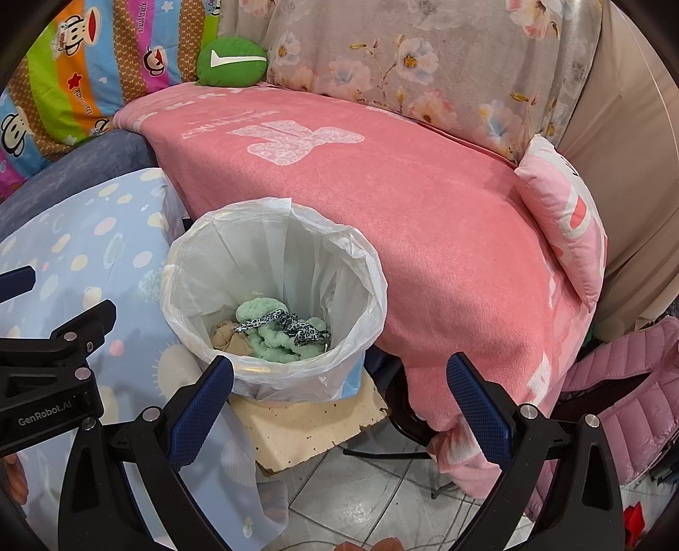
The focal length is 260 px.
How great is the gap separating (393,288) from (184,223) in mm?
510

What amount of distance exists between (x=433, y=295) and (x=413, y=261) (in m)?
0.048

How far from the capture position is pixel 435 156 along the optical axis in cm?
54.9

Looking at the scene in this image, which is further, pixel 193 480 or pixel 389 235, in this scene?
pixel 389 235

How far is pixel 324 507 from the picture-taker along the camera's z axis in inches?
25.09

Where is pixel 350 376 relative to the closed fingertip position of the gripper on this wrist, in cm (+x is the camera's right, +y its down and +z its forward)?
(1.0, 7.5, 17.7)

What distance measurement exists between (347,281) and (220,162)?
315mm

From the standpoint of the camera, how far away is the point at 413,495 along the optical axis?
0.700 meters

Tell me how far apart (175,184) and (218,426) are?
0.600 metres

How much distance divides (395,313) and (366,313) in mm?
114

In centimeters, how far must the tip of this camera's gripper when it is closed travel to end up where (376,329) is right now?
11.1

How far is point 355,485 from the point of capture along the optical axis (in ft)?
2.323

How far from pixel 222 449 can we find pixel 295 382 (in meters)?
0.088

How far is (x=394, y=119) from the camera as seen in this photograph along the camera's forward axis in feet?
2.312

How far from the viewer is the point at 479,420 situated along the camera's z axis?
74 mm

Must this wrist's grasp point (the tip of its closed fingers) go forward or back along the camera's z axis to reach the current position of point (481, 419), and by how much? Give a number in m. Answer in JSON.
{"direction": "back", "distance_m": 0.056}

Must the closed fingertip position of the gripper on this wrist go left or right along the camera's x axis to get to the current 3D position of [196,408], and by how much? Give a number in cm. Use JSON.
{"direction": "left", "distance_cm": 4.9}

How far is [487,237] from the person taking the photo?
362 millimetres

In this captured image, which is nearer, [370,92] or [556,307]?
[556,307]

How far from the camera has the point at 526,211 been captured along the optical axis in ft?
1.571

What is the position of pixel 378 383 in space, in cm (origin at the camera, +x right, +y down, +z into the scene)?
(7.7, 20.6, 51.8)

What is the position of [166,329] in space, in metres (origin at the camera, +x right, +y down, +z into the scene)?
(-0.173, 0.044, 0.217)

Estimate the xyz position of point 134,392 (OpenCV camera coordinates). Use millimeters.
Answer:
(-188, 98, 168)

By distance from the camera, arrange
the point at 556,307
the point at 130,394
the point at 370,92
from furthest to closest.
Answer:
the point at 370,92 → the point at 556,307 → the point at 130,394

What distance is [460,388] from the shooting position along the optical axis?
3.60 inches

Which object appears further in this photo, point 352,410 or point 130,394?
point 352,410

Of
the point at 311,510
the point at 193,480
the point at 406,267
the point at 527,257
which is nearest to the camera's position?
the point at 193,480
